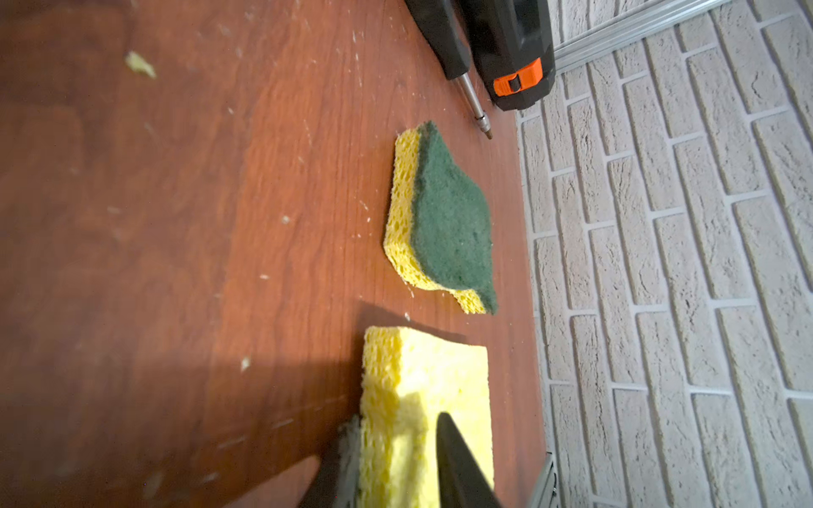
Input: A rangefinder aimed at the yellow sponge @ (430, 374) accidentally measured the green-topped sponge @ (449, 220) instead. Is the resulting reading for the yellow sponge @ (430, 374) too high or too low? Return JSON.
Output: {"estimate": "too high"}
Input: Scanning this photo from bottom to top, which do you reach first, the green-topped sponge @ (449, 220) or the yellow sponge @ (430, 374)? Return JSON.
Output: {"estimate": "the yellow sponge"}
